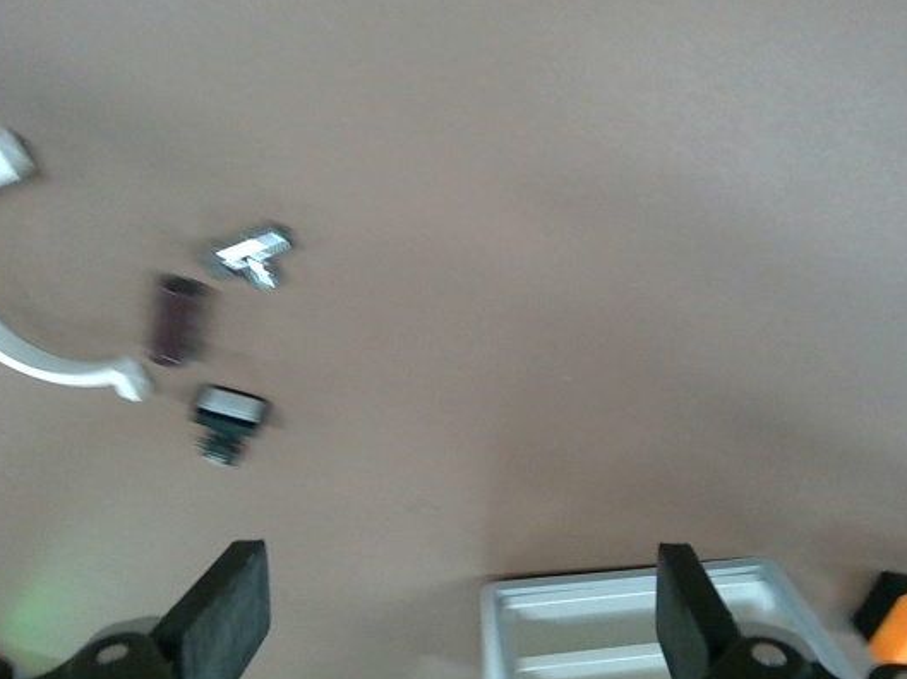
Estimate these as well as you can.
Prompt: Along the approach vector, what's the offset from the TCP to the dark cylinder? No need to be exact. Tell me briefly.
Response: 32 cm forward.

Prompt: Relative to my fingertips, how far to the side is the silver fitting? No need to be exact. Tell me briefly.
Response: Should be 17 cm to the left.

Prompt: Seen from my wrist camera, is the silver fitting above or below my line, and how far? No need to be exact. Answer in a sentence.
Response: Go 9 cm up.

